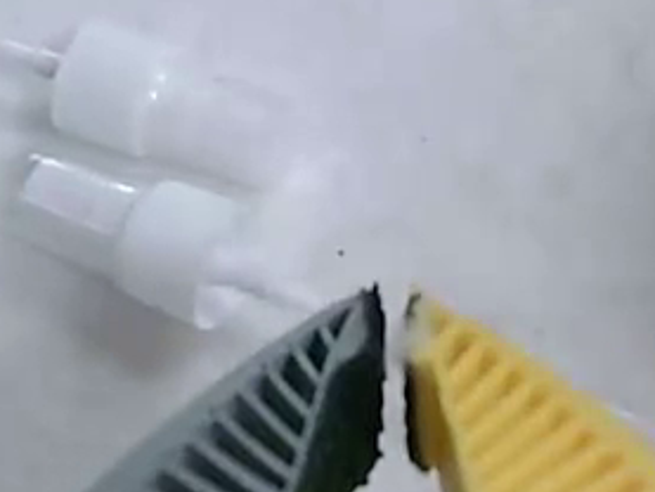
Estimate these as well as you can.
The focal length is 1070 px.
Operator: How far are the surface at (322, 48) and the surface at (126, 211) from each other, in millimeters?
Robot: Roughly 65 millimeters.
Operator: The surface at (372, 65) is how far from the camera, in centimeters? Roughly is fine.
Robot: Somewhere near 26 centimeters.
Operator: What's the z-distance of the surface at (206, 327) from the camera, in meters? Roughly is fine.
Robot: Close to 0.23 meters.
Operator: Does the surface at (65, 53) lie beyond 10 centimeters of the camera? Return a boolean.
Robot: true
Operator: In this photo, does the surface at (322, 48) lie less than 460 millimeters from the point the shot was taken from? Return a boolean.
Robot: true
